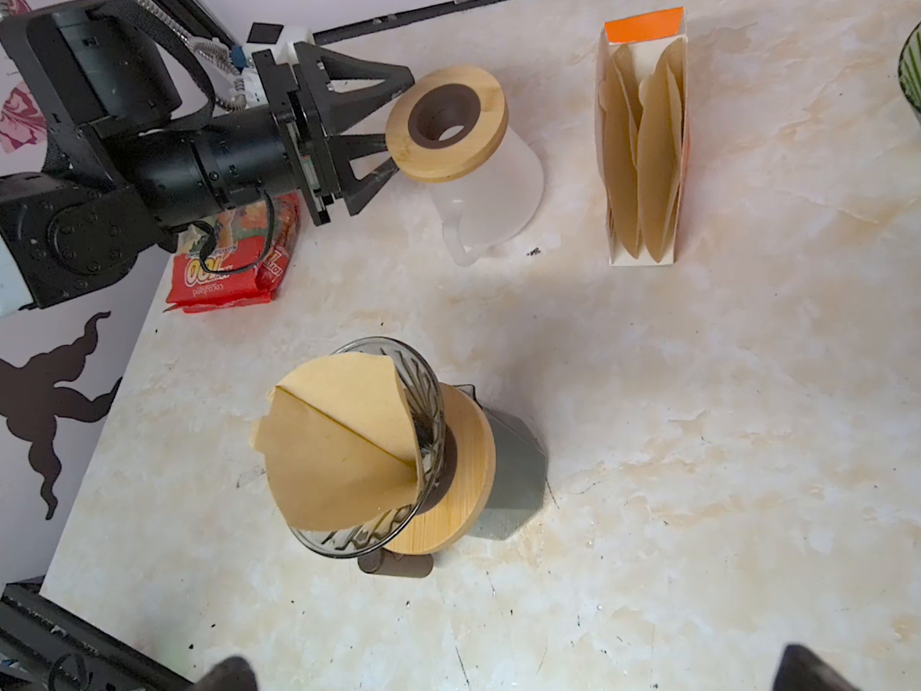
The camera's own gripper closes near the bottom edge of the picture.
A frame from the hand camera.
Q1. How far am I from the wooden collar at [458, 485], measured at the fingertips, in mm? Just the number.
A1. 217

